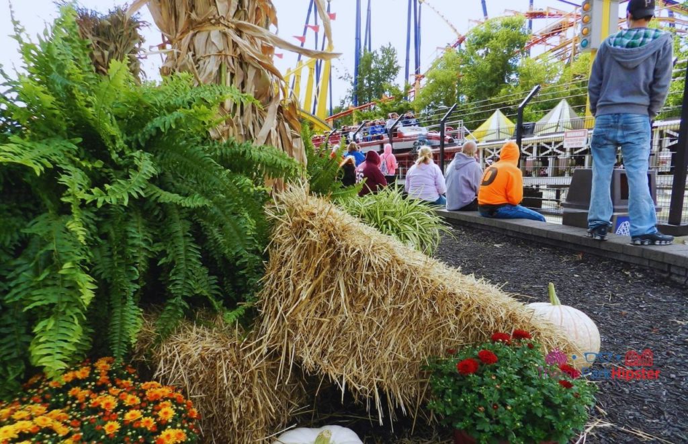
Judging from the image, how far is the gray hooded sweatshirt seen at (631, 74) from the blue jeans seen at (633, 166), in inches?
23.9 in
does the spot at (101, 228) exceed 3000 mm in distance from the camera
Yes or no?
no
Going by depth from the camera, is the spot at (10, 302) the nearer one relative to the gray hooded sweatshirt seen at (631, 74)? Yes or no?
yes
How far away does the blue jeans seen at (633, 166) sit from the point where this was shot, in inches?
123.6 in
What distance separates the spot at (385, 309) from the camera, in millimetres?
1392 mm
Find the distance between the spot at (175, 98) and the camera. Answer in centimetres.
131.2 cm
